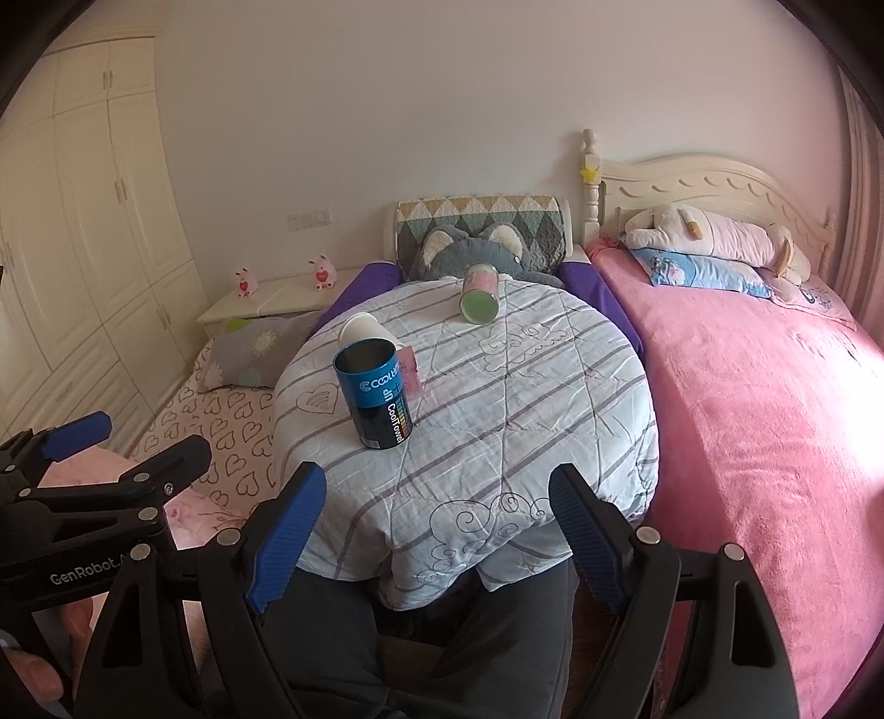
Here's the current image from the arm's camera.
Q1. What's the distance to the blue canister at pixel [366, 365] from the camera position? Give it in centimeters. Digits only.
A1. 35.2

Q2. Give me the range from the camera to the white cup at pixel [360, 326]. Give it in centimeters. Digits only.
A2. 48.6

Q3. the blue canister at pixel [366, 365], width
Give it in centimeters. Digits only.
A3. 6.0

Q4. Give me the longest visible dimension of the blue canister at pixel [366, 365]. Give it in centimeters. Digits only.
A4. 12.3

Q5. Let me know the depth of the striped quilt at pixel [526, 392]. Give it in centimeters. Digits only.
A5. 43.1

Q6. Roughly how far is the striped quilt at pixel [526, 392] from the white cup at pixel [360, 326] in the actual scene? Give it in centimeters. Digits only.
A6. 25.2

